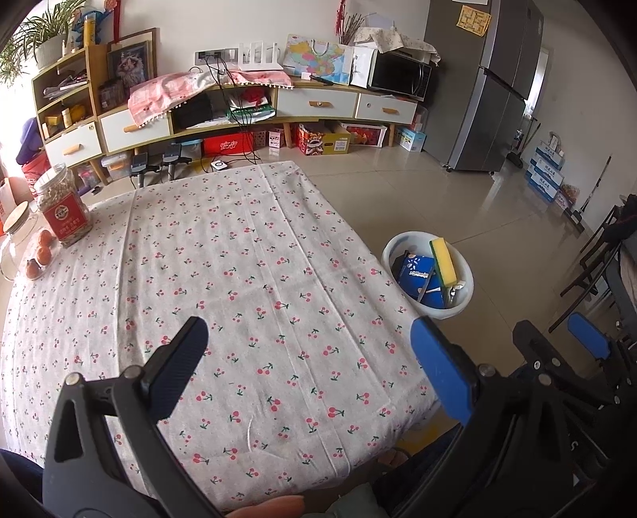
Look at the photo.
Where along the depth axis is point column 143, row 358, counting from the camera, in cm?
About 22.8 centimetres.
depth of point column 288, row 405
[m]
About 0.221 metres.
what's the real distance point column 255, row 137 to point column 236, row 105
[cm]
About 23.8 centimetres.
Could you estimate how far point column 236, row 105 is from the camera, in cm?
About 105.1 centimetres.
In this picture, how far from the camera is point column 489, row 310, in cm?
About 70.0 centimetres.
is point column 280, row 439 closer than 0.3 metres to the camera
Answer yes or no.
Yes.
